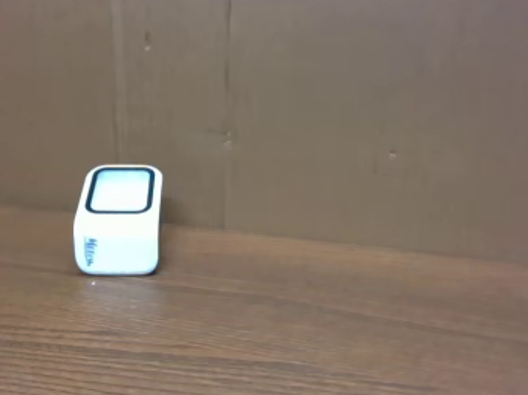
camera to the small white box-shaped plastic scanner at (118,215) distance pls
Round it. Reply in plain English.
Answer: Somewhere near 0.52 m.
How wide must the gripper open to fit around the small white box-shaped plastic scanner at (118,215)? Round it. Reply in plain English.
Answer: 0.09 m, roughly.
